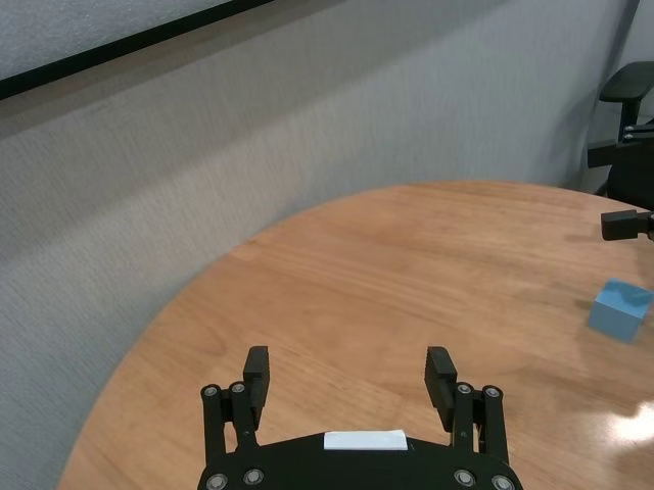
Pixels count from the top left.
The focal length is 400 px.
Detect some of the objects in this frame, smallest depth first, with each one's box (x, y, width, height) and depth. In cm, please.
1. blue cube: [590, 279, 64, 63], 28.6 cm
2. black office chair: [588, 61, 66, 149], 29.3 cm

